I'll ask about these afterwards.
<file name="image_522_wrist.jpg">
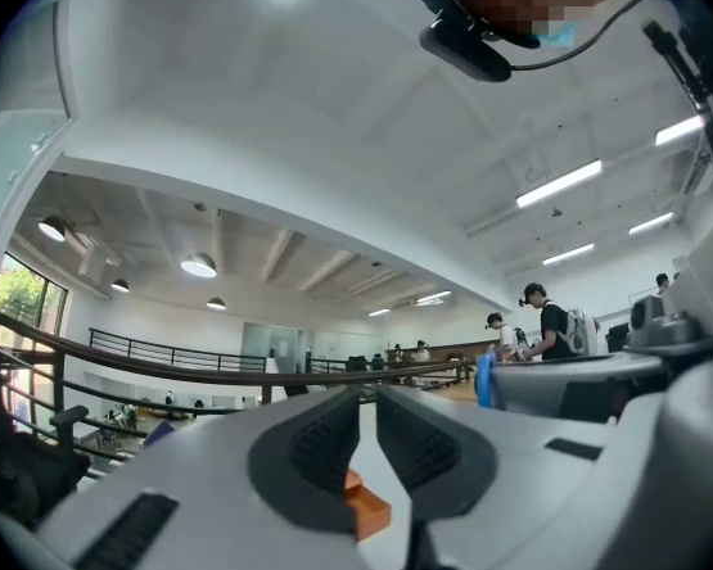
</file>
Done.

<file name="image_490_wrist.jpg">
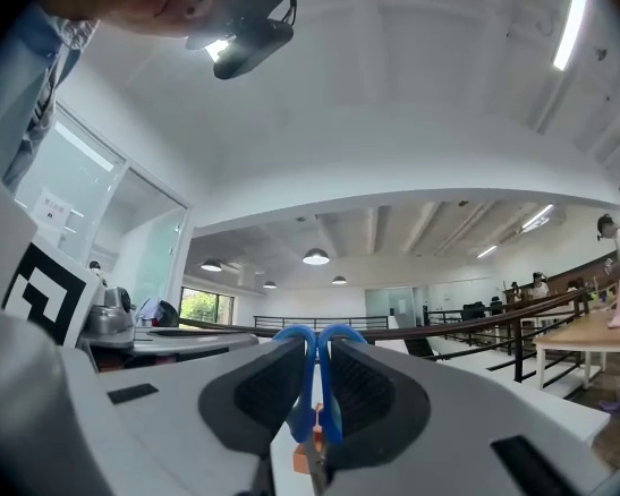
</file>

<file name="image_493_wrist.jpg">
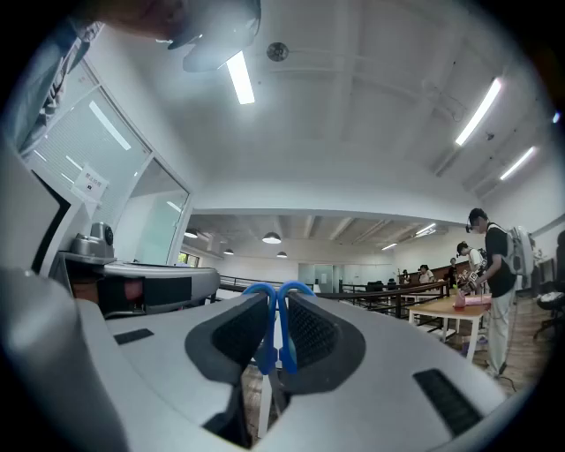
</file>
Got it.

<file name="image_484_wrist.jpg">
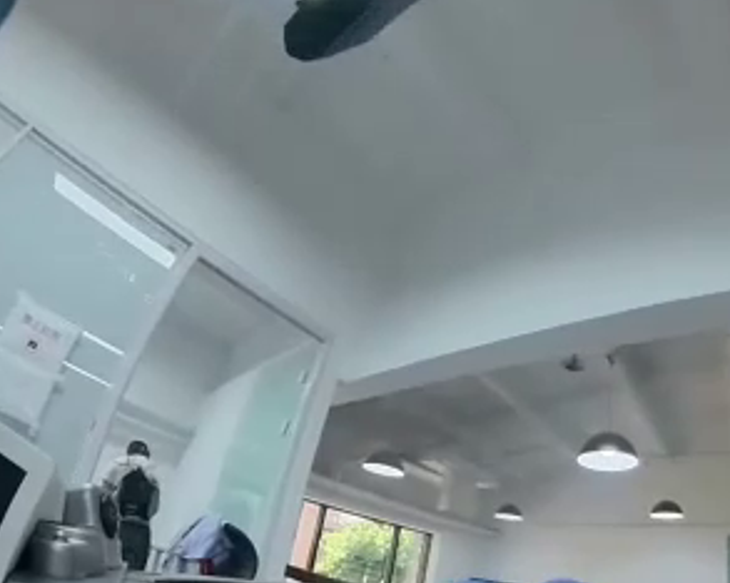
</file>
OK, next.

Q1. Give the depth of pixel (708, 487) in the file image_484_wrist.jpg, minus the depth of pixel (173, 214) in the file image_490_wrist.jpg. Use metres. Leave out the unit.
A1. 1.76

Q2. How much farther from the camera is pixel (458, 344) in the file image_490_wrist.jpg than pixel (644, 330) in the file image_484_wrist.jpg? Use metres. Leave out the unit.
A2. 1.94

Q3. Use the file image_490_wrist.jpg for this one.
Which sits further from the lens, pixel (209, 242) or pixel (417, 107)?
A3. pixel (209, 242)

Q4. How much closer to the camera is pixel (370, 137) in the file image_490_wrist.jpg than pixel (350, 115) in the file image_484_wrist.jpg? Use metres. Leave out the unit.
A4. 1.10

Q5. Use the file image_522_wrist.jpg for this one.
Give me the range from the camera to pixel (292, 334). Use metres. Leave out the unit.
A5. 6.98

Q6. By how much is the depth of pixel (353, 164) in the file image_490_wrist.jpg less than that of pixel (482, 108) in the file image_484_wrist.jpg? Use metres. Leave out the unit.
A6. 0.79

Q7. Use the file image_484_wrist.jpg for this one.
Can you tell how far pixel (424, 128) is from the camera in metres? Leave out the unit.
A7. 2.70

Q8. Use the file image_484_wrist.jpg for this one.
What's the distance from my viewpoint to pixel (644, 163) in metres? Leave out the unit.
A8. 1.68

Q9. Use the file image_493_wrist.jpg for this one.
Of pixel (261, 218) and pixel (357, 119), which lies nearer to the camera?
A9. pixel (357, 119)

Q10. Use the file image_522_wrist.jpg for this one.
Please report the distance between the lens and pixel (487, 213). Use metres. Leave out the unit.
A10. 3.20

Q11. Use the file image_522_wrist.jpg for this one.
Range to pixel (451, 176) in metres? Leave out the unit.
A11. 2.62

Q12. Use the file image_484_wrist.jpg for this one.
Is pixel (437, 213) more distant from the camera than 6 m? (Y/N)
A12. N

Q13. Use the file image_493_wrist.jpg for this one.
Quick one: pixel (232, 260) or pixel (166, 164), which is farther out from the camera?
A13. pixel (232, 260)

